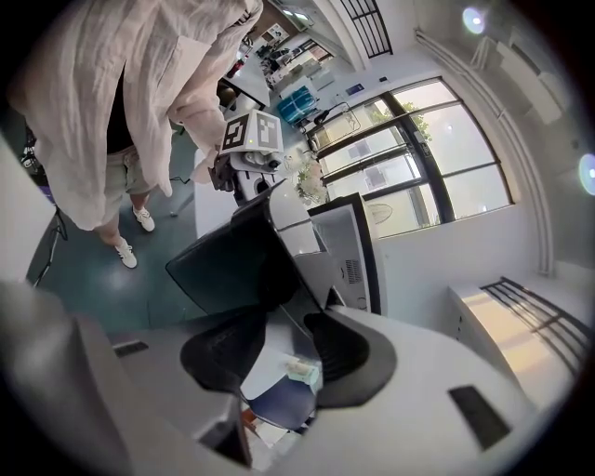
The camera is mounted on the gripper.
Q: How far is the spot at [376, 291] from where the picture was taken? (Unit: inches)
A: Around 10.3 inches
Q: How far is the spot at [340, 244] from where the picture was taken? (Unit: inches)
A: Around 19.1 inches
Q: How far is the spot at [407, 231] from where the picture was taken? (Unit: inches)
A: Around 93.5 inches
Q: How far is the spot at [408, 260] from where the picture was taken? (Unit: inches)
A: Around 87.1 inches
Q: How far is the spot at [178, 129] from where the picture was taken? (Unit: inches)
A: Around 38.0 inches
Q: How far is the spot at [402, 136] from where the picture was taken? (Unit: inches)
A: Around 85.2 inches
